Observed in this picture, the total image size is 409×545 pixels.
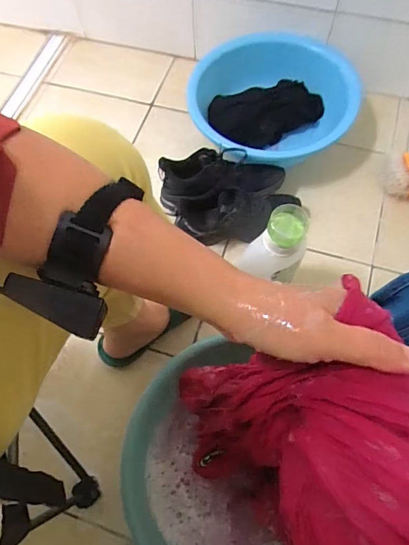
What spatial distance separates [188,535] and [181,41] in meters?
1.38

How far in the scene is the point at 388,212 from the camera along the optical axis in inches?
34.58

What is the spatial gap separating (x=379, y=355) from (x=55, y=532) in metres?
0.66

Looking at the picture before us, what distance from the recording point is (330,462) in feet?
0.70

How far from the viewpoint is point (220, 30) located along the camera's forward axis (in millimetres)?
1209

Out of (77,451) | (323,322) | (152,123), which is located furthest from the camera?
(152,123)

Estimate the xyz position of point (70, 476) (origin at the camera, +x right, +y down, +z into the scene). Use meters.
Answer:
(-0.231, 0.351, 0.660)

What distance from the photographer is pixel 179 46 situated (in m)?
1.34

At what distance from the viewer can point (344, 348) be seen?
225 millimetres

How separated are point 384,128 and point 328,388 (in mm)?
1025

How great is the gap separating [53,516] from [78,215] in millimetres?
579

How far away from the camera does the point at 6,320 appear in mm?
347

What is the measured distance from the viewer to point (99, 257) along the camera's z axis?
26.9 cm

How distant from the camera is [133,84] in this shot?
1163 millimetres

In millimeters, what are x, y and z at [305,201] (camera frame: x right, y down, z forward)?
(232, -161, 901)

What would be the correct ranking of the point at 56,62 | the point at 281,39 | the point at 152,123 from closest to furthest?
the point at 281,39 < the point at 152,123 < the point at 56,62

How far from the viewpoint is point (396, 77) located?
1.08 m

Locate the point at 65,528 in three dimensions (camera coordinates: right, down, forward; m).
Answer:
(-0.232, 0.428, 0.638)

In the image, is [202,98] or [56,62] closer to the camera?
[202,98]

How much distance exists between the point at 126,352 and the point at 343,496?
0.56 meters

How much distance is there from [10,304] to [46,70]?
111.4 cm

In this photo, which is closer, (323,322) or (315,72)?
(323,322)
